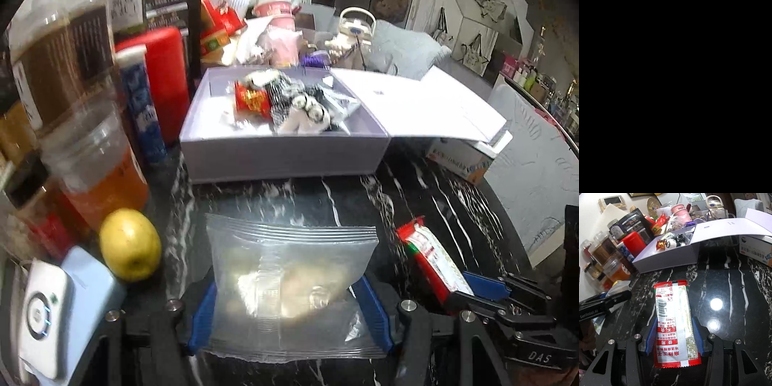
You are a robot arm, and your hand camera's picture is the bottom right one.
Operator: What distance separates the red-and-white snack packet located at (674, 319) from the camera?
Robot: 11.6 cm
Operator: For this image, determine the depth of the black marble bench located at (743, 311).
Robot: 11.4 cm
Operator: Compare the depth of point (647, 268) and point (711, 335); which is closer to the camera?
Robot: point (711, 335)
Operator: Distance of the black marble bench located at (743, 311) relative to point (711, 335)?
Robot: 8.5 cm
Operator: Tell me which of point (651, 310) and point (727, 237) is more distant from the lens.
Robot: point (727, 237)
Operator: Along the camera's viewing axis, how much farther is point (614, 265) than point (699, 273)?
Robot: 6.9 cm
